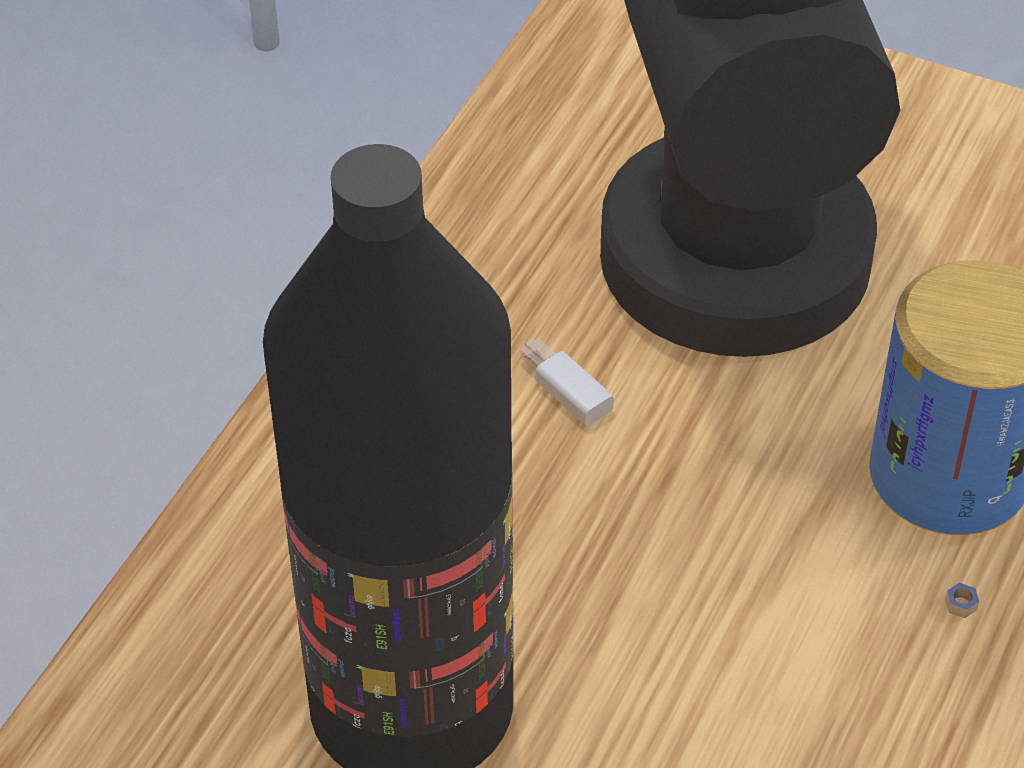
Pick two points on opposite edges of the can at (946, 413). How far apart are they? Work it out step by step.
Actual size ≈ 12.5 cm
Edge pixels: (946, 263), (946, 533)
Size in pixels = 533 - 263 = 270 px
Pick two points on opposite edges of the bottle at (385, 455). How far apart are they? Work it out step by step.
Actual size ≈ 8.5 cm
Edge pixels: (277, 457), (511, 454)
Size in pixels = √((511 - 277)² + (457 - 454)²) = 234 px
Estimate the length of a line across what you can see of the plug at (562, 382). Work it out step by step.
Actual size ≈ 2.0 cm
Edge pixels: (552, 394), (579, 365)
Size in pixels = √((579 - 552)² + (394 - 365)²) = 40 px
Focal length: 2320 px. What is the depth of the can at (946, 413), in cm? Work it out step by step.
Depth = focal length · actual size / size in pixels = 2320 · 12.5 / 270 = 107.4 cm
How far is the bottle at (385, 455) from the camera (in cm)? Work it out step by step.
Depth = focal length · actual size / size in pixels = 2320 · 8.5 / 234 = 84.3 cm
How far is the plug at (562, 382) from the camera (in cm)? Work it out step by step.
Depth = focal length · actual size / size in pixels = 2320 · 2.0 / 40 = 116.0 cm
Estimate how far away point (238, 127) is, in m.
2.445
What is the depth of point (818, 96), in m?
1.016
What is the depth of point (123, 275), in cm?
230.4
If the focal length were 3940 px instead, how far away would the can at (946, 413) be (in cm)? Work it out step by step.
Depth = focal length · actual size / size in pixels = 3940 · 12.5 / 270 = 182.4 cm
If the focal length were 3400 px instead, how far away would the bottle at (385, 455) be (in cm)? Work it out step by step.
Depth = focal length · actual size / size in pixels = 3400 · 8.5 / 234 = 123.5 cm
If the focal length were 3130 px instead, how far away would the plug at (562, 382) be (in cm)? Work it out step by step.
Depth = focal length · actual size / size in pixels = 3130 · 2.0 / 40 = 156.5 cm
